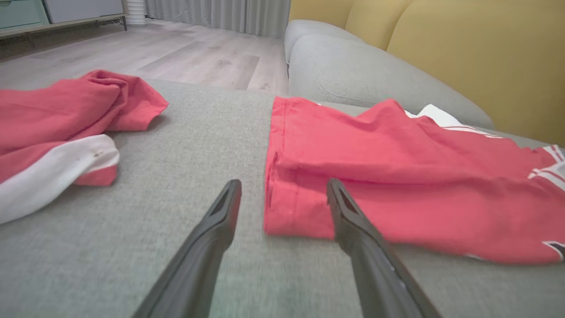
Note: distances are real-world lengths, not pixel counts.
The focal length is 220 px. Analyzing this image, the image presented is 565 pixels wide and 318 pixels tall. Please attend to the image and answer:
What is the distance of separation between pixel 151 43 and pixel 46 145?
7.710ft

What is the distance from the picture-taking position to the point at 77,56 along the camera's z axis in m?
1.399

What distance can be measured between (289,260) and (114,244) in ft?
0.355

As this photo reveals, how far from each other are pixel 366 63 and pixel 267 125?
696 millimetres

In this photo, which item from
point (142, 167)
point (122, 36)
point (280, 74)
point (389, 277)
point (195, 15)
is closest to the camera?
point (389, 277)

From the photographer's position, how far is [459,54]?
82.5cm

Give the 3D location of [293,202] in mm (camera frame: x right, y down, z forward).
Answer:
(7, 23, 151)

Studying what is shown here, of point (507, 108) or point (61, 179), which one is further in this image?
point (507, 108)

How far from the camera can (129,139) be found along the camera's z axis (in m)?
0.204

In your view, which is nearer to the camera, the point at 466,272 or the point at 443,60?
the point at 466,272

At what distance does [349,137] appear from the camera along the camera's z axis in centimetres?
25.3

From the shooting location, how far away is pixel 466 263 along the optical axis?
0.498 feet

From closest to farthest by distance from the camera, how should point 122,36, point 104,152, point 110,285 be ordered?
point 110,285 < point 104,152 < point 122,36

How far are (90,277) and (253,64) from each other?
2015 mm

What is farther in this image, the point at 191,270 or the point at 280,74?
the point at 280,74

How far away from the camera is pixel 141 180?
166mm

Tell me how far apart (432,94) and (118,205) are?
0.755 meters

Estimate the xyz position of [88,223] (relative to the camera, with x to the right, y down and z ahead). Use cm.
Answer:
(-12.5, 3.5, 13.5)

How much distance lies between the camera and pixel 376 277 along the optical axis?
2.48 inches

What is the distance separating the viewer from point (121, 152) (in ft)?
0.619

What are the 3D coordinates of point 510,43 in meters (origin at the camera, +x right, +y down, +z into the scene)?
(0.713, -0.395, 0.630)

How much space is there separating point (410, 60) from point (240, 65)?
1.255 m

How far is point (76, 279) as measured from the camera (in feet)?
0.367
